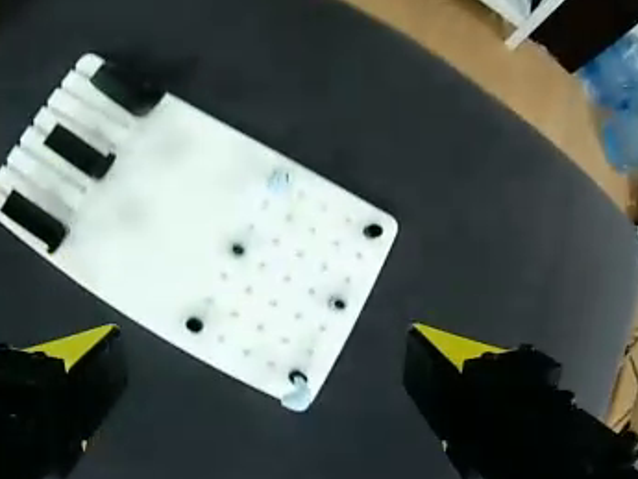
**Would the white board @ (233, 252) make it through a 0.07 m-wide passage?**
No

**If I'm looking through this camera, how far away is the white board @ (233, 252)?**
0.267 m.

